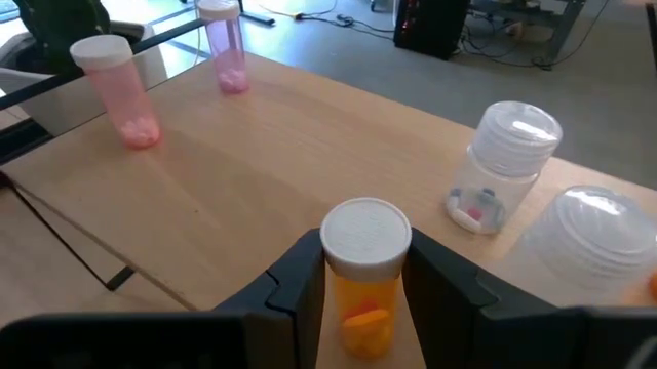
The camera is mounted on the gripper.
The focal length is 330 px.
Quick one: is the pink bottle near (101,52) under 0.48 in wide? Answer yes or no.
no
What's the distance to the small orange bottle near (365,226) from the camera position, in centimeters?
It's roughly 9.6 cm from the lens.
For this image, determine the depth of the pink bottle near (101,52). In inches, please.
It's 6.6 in away.
